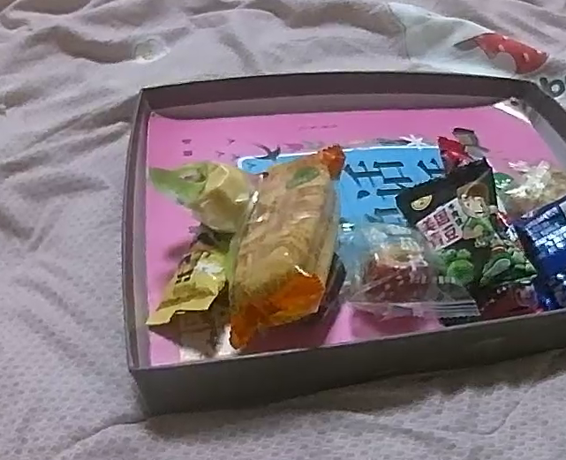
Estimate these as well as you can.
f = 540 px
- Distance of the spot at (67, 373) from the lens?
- approximately 223 mm
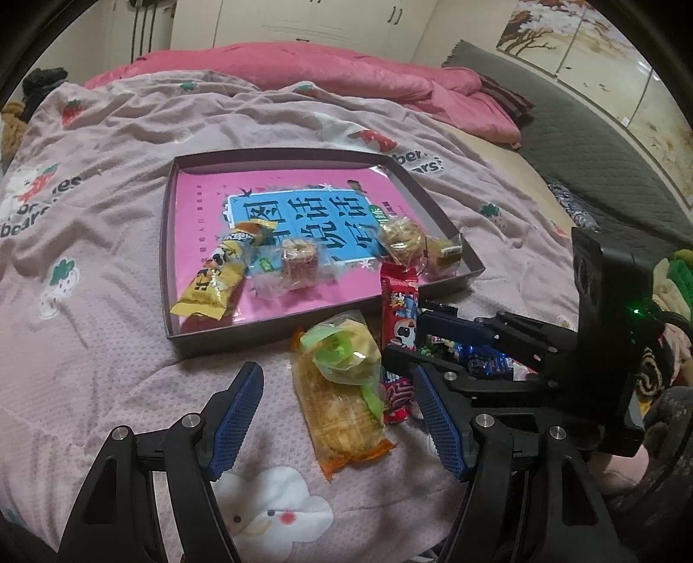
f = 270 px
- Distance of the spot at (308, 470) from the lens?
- approximately 143 mm
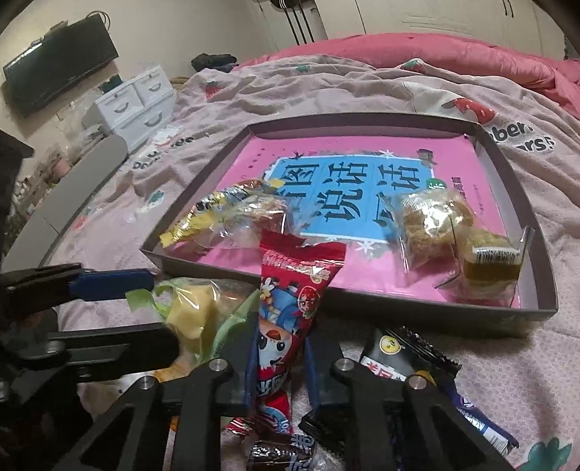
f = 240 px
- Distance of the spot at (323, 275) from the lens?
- approximately 95 mm
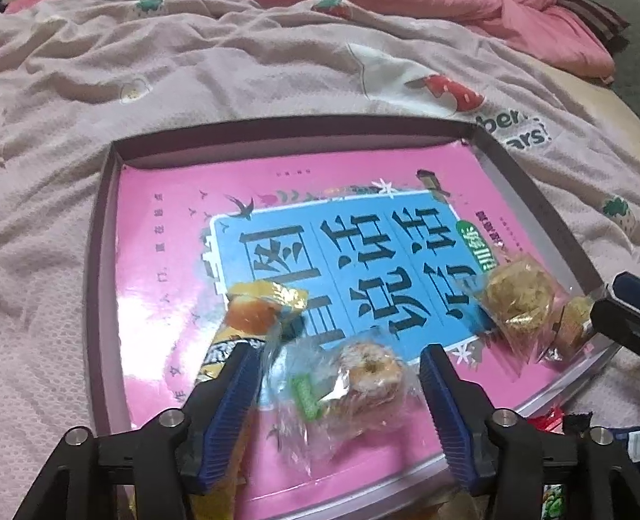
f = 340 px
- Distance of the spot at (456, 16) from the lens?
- approximately 643 mm
